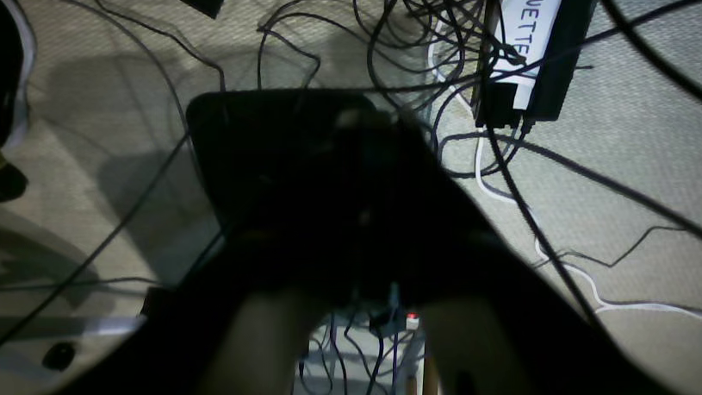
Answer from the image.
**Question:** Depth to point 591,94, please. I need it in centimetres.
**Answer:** 65.7

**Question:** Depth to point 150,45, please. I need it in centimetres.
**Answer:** 68.2

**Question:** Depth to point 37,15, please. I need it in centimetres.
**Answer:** 67.1

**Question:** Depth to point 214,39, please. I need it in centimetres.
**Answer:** 65.9

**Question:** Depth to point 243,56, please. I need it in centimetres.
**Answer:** 66.7

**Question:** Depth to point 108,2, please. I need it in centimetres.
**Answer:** 64.6

